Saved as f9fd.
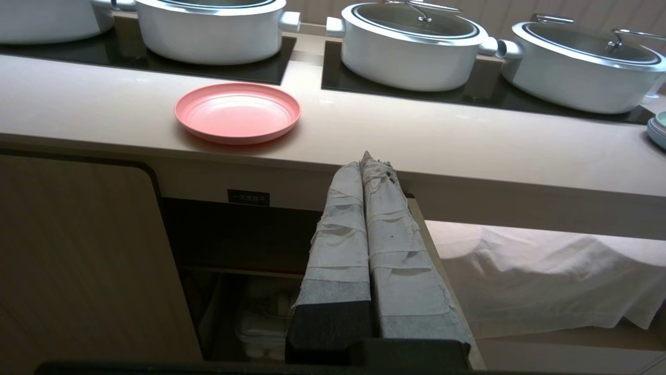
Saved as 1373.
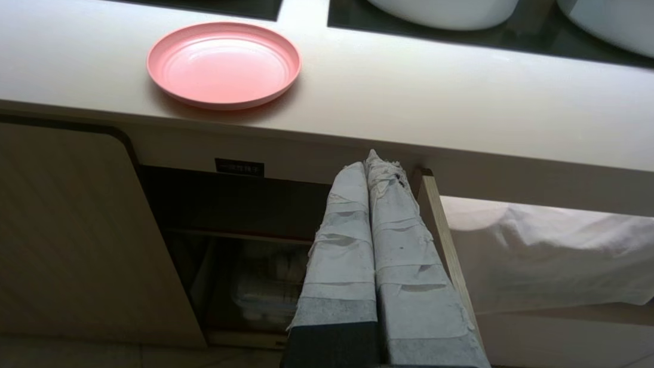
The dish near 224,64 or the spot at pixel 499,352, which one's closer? the dish near 224,64
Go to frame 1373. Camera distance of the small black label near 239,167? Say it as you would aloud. fifty-three centimetres
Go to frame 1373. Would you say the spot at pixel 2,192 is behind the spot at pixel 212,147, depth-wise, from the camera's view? yep
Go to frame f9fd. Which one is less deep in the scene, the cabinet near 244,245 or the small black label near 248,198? the small black label
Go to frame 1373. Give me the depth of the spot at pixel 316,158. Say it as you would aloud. fifty centimetres
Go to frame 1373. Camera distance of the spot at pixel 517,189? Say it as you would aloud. fifty-one centimetres
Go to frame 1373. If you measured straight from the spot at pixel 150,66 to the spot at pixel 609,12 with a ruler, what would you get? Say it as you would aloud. seventy-five centimetres
